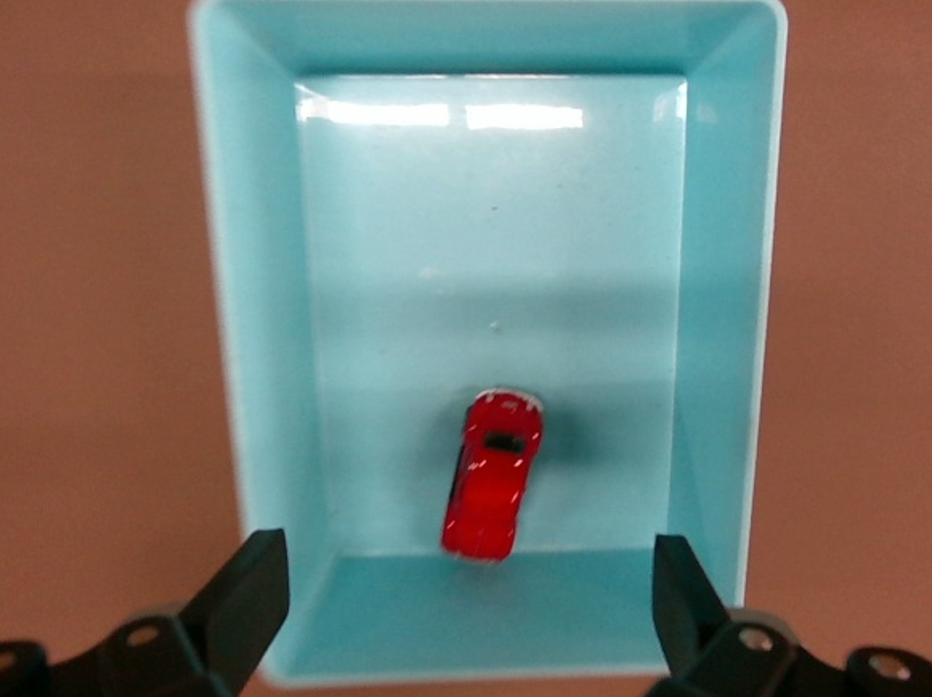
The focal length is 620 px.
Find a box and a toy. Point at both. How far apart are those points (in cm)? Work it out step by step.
Box: at (725, 258), depth ≈ 31.3 cm
Toy: at (494, 475), depth ≈ 34.1 cm
Difference across the image ≈ 16.5 cm
Depth difference = 34.1 - 31.3 = 2.8 cm
Straight-line distance = √(difference across the image² + depth difference²) = √(16.5² + 2.8²) = 16.7 cm
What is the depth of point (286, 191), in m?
0.337
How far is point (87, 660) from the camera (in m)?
0.104
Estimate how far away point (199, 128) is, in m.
0.353
